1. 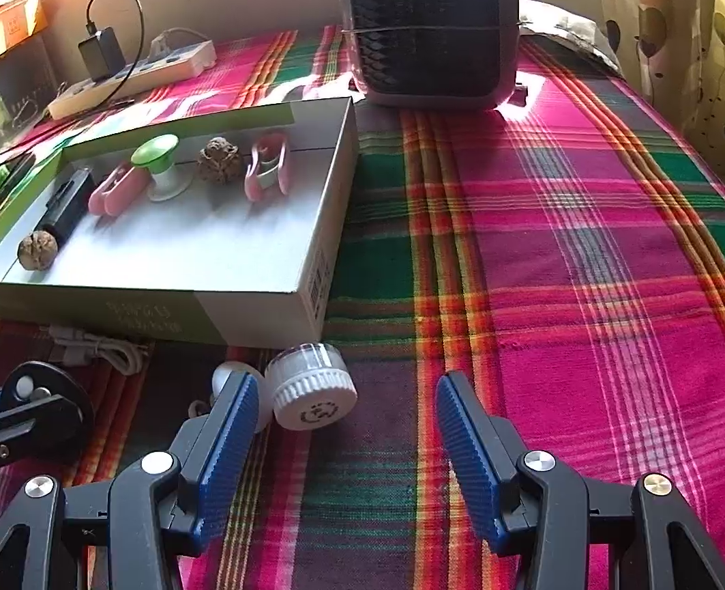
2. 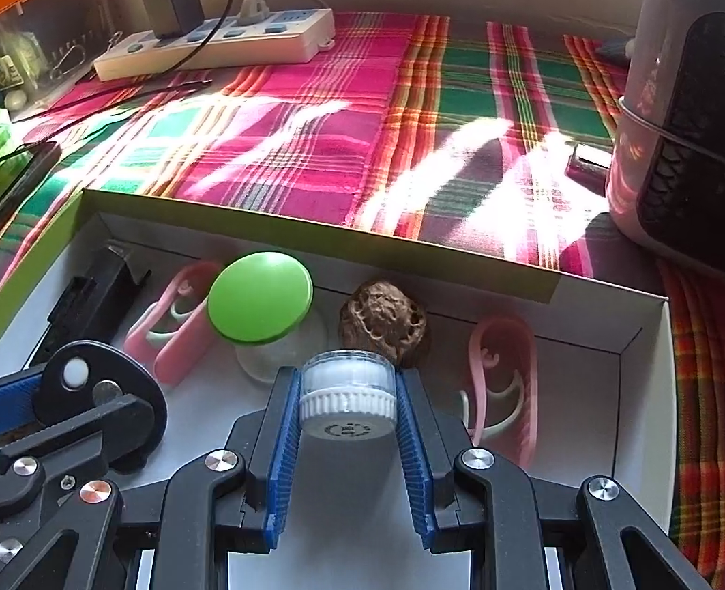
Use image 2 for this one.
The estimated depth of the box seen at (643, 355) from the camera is 4.4 inches.
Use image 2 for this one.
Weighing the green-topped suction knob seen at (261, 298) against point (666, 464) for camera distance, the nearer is point (666, 464).
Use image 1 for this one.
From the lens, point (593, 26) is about 12.2 inches away.
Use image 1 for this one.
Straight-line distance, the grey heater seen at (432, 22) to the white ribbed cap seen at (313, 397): 8.8 inches.
